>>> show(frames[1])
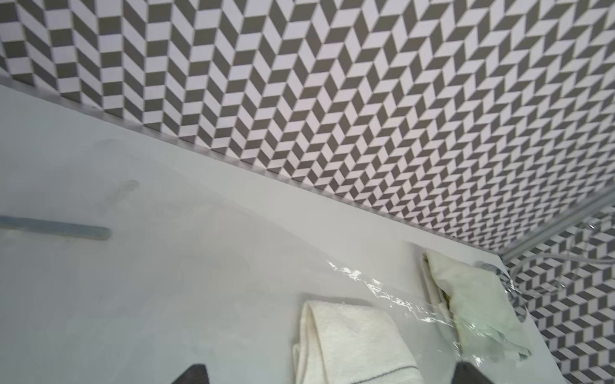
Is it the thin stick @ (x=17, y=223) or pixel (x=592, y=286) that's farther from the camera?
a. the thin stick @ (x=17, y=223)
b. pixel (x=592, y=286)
b
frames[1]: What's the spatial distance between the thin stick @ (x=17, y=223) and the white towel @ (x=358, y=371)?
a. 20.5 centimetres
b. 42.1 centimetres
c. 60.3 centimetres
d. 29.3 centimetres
b
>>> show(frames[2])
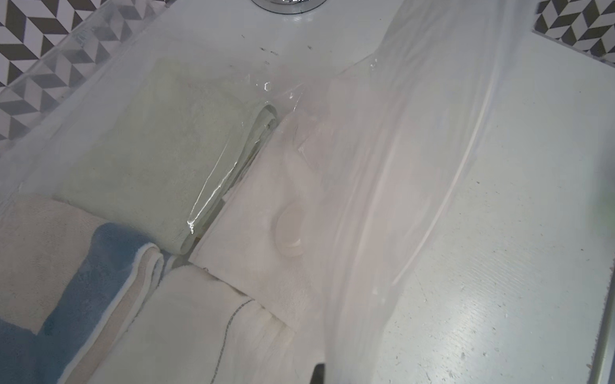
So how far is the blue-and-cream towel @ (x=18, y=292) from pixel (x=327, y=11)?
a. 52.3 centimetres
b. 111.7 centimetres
a
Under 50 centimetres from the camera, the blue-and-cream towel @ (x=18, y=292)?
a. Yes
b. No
a
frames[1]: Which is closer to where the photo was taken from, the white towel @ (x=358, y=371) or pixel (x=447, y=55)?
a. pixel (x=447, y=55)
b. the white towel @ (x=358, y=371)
b
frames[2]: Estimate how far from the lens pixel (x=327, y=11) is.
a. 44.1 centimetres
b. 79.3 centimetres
a
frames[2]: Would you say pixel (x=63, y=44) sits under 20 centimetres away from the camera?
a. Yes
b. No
b
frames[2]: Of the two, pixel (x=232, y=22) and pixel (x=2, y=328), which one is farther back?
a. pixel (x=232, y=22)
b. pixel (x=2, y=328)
a
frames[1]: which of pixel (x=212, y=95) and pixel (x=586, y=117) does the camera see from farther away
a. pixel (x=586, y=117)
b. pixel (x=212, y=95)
a
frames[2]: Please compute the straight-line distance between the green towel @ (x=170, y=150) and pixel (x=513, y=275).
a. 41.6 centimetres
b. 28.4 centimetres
a
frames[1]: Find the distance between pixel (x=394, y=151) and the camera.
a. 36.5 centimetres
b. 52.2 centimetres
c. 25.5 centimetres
b
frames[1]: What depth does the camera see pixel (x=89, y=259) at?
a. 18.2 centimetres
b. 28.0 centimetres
b
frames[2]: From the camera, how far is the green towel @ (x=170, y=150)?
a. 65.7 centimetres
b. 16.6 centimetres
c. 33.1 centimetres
c
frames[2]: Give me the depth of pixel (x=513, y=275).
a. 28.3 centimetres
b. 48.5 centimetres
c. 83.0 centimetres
a
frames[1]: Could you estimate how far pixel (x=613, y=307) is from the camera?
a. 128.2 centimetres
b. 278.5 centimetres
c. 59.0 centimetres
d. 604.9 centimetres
c
